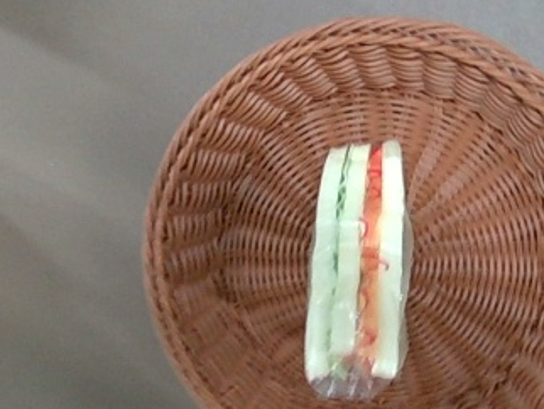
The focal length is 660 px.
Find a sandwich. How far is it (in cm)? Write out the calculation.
Pixel: (360, 267)
Opposite edges: (310, 266), (409, 272)
Size in the image = √((409 - 310)² + (272 - 266)²) = 99 px
Real size ≈ 5.4 cm
Depth = focal length · real size / size in the image = 660 · 5.4 / 99 = 36.0 cm
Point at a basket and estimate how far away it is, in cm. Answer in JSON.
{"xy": [534, 261], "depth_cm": 42.5}
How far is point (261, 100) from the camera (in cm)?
40.0
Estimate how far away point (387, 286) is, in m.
0.348
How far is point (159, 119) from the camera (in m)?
0.444
